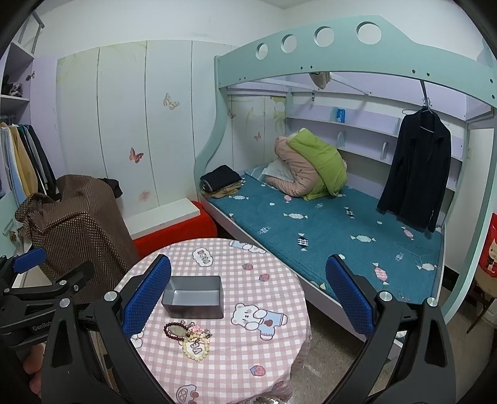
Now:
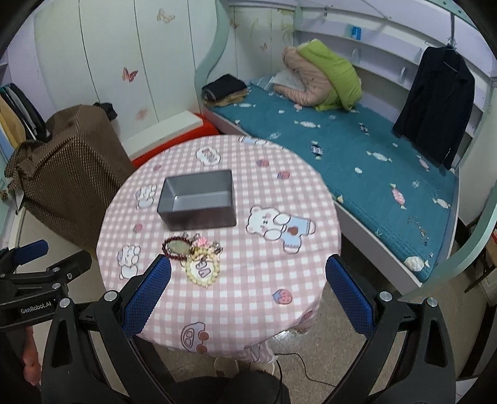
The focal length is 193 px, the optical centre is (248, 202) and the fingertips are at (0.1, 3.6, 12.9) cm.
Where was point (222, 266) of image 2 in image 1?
[211, 347]
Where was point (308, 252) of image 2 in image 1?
[280, 339]
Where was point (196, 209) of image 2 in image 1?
[191, 305]
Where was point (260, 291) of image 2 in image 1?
[240, 366]
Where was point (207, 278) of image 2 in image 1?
[199, 355]
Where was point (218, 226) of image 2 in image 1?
[209, 317]
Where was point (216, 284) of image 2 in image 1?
[206, 360]
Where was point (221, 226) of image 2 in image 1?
[211, 318]
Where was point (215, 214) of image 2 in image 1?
[206, 309]
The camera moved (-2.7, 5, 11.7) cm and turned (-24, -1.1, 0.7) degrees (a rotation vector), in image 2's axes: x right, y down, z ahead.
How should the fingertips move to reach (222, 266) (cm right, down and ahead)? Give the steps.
In image 1: (211, 347)
Lens distortion: too large to triangulate
Depth by eye ≈ 32.7 cm
Right of the camera ≈ -4.5 cm
Down from the camera ≈ 11.4 cm
From the fingertips = (right, down, depth) - fingertips = (-4.5, 11.4, 32.7) - (0.1, 3.6, 12.9) = (-4.6, 7.8, 19.8) cm
Between the fingers? no
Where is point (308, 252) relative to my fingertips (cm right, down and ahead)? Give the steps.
In image 1: (280, 339)
Lens distortion: too large to triangulate
Depth by eye ≈ 33.3 cm
Right of the camera ≈ 11.1 cm
Down from the camera ≈ 9.3 cm
From the fingertips = (right, down, depth) - fingertips = (11.1, 9.3, 33.3) - (0.1, 3.6, 12.9) = (11.0, 5.7, 20.4) cm
Between the fingers? no
